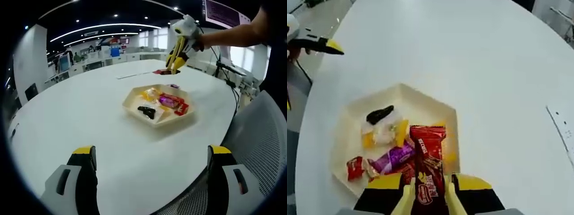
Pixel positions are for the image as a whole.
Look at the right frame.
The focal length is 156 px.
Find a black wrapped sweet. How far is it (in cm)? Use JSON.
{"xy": [380, 115], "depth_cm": 25.3}
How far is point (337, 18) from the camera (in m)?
2.462
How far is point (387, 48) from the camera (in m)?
0.408
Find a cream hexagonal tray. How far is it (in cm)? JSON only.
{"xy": [344, 140], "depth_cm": 23.2}
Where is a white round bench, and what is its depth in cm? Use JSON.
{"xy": [492, 73], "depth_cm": 36.6}
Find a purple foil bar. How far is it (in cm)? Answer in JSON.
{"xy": [390, 159], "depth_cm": 21.3}
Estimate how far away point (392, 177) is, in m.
0.094
